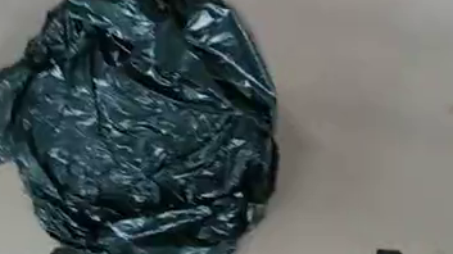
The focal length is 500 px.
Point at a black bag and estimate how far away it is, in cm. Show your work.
Pixel: (134, 113)
Endpoints: (34, 39), (259, 220)
Size in the image = sqrt((259 - 34)^2 + (220 - 39)^2) = 289 px
Actual size ≈ 33.0 cm
Distance = focal length * actual size / size in the image = 500 * 33.0 / 289 = 57.1 cm
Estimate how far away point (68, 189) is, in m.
0.63
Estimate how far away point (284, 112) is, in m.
0.61
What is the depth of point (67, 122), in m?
0.60
